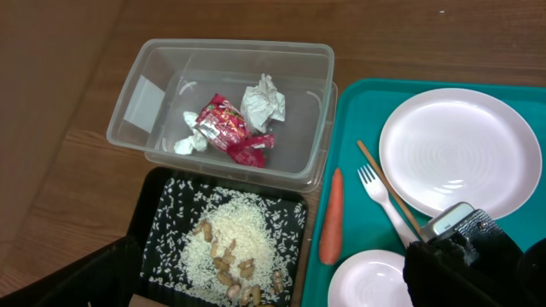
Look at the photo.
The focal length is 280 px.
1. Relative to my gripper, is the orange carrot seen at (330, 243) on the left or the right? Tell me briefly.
Right, judging by the image.
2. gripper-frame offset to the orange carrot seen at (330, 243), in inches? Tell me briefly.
Shift 2.9 inches right, 7.5 inches down and 7.9 inches forward.
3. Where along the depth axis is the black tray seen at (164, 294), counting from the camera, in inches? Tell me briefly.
Approximately 16.4 inches.
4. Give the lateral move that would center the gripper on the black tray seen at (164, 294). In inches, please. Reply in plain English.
6.6 inches left to line up with the black tray seen at (164, 294).
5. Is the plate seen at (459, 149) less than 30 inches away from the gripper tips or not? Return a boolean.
true
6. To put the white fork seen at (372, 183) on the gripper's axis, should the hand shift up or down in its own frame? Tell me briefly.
Go down.
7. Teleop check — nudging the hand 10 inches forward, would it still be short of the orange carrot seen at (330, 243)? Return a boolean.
false
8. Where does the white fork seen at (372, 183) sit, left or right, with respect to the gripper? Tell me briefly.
Should be right.
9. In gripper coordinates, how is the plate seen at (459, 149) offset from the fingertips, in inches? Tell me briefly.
You'd move 9.9 inches right, 3.4 inches down and 10.6 inches forward.
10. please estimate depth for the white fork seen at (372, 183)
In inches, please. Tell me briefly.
Close to 15.2 inches.
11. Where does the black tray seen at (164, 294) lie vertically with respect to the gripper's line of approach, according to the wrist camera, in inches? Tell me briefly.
Jog 11.9 inches down.
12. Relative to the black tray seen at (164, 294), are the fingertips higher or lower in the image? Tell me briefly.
The fingertips are higher in the image.
